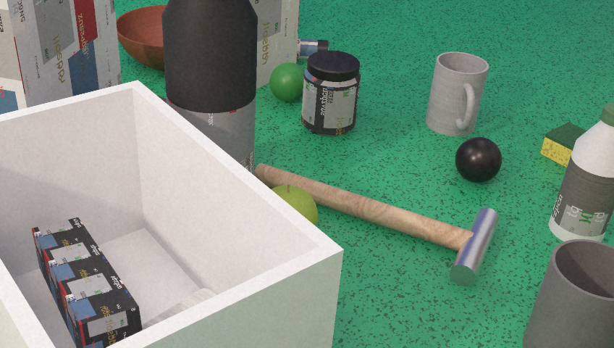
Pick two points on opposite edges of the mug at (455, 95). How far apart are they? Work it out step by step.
Actual span ≈ 11.7 cm
Edge pixels: (448, 134), (464, 53)
Span in pixels = √((464 - 448)² + (134 - 53)²) = 83 px
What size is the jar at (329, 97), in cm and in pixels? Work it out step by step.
Actual span ≈ 11.3 cm
Edge pixels: (326, 135), (334, 51)
Span in pixels = √((334 - 326)² + (135 - 51)²) = 84 px
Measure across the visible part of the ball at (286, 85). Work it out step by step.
Actual span ≈ 5.4 cm
Edge pixels: (285, 100), (288, 62)
Span in pixels = √((288 - 285)² + (100 - 62)²) = 38 px
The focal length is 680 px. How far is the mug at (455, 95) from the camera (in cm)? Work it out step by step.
Depth = focal length · actual span / span in pixels = 680 · 11.7 / 83 = 95.9 cm
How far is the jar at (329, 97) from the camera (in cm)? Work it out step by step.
Depth = focal length · actual span / span in pixels = 680 · 11.3 / 84 = 91.5 cm
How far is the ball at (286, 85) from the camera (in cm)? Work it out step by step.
Depth = focal length · actual span / span in pixels = 680 · 5.4 / 38 = 96.6 cm
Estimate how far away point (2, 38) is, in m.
0.636
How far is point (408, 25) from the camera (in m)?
1.276
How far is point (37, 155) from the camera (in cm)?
60.6
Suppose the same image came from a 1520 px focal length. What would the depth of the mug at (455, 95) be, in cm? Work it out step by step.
Depth = focal length · actual span / span in pixels = 1520 · 11.7 / 83 = 214.3 cm
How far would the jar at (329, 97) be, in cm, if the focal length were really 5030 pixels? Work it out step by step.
Depth = focal length · actual span / span in pixels = 5030 · 11.3 / 84 = 676.7 cm
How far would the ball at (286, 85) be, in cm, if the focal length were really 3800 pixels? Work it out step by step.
Depth = focal length · actual span / span in pixels = 3800 · 5.4 / 38 = 540.0 cm
